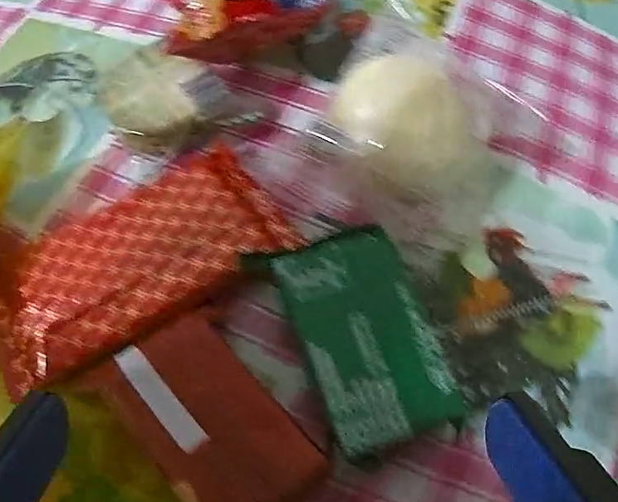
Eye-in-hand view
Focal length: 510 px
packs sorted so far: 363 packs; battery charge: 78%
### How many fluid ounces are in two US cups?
Two US cups hold 16 US fluid ounces.

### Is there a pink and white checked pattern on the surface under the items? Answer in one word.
Yes

### What distance is the surface at x=310, y=106 from the camera at in centimetres? Leave out the unit.
22.6

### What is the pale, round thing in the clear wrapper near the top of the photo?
It looks like a round, cream-coloured food item, such as a bun or cookie, sealed in clear plastic.

### Distance of the surface at x=522, y=313 from the lens in centimetres? Leave out the unit.
18.5

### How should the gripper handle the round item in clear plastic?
Grip it gently, since the item inside could be crushed and the thin plastic could tear.

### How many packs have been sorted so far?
So far, 363 packs have been sorted.

### the depth at the brown-red pack seen at x=215, y=441 in centimetres? Leave out the unit.
13.7

